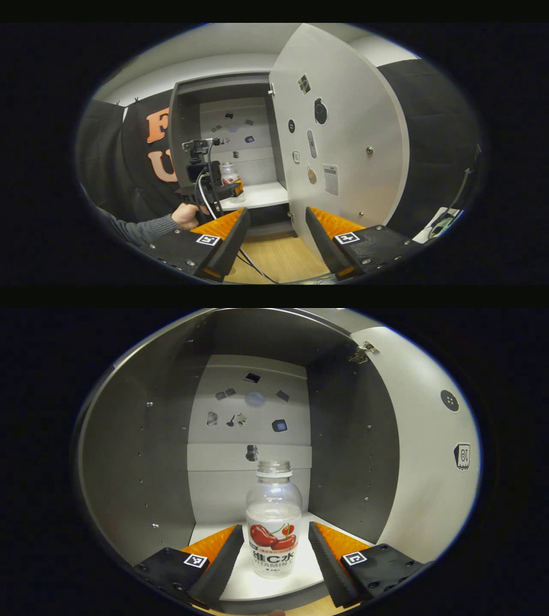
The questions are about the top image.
Query: Estimate how far from the lens the spot at <252, 161> is.
Result: 82.2 cm
Query: How far off is the spot at <196, 218> from whoever took this picture?
Result: 23.3 cm
Query: How far apart are the bottle at <229, 172> and the open door at <343, 128> in real space, point to point?
Result: 48.8 cm
Query: How do the spot at <199, 120> and the bottle at <229, 172> compare, which is closer to the camera?
Result: the bottle at <229, 172>
Query: does the open door at <343, 128> exceed 40 cm in distance from the camera
Result: no
Query: Who is nearer to the camera, the spot at <317, 162> or the spot at <240, 152>?
Result: the spot at <317, 162>
